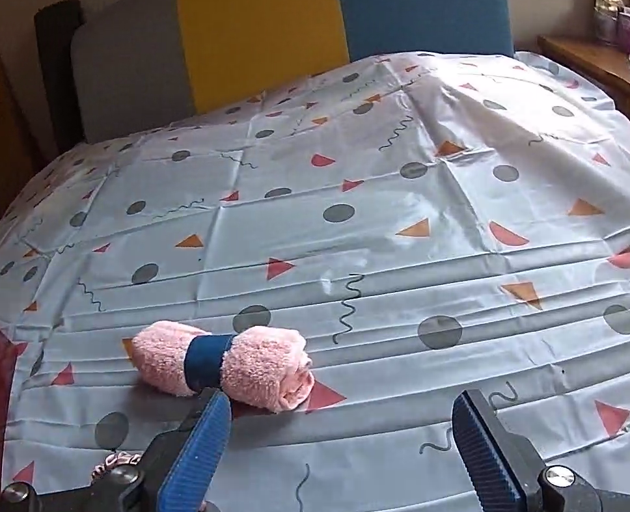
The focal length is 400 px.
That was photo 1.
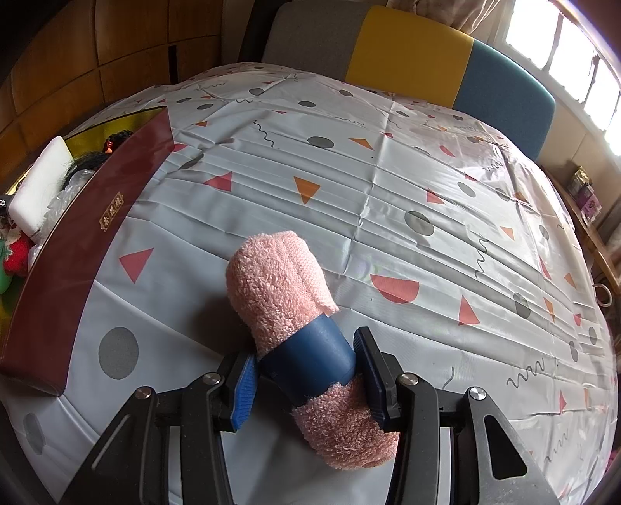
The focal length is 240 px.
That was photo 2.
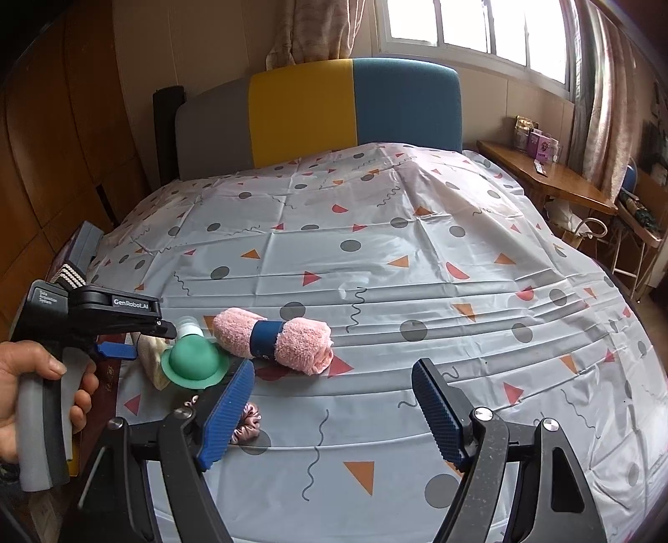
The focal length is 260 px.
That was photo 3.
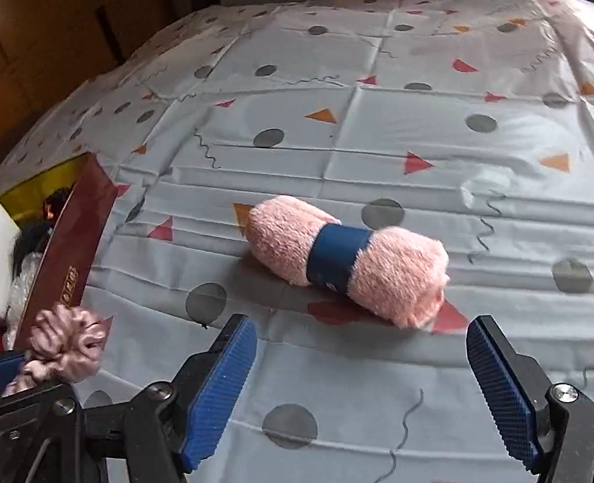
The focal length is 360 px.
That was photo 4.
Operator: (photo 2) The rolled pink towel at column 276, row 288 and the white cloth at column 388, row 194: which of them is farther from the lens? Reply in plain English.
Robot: Farther: the white cloth
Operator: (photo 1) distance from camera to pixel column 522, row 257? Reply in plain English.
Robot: About 29.3cm from the camera.
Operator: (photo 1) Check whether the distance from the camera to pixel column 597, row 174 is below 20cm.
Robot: No.
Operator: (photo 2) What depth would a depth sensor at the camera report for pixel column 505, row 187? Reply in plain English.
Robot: It's 28.2cm away.
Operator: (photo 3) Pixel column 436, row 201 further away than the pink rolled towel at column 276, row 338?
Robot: Yes.
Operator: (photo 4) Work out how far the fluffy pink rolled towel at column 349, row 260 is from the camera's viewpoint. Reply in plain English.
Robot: I'd say 19.3cm.
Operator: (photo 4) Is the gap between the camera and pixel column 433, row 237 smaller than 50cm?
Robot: Yes.
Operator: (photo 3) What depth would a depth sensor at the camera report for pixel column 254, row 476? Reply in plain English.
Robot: Depth: 17.0cm.
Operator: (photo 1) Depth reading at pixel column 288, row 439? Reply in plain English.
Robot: Looks like 22.1cm.
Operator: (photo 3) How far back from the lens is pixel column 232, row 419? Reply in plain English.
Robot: Pixel column 232, row 419 sits about 8.3cm away.
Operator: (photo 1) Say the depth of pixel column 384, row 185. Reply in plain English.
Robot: The camera is 41.0cm from pixel column 384, row 185.
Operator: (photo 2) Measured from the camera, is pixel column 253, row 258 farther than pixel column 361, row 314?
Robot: No.
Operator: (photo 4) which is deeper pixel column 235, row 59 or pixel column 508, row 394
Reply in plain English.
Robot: Pixel column 235, row 59 is farther.
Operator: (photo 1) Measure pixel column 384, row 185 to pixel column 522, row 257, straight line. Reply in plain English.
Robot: Straight line: 16.8cm.
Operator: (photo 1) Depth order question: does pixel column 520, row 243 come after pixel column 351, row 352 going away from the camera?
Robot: Yes.
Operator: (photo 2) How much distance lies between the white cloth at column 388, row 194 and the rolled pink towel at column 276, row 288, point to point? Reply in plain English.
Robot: 16.4cm
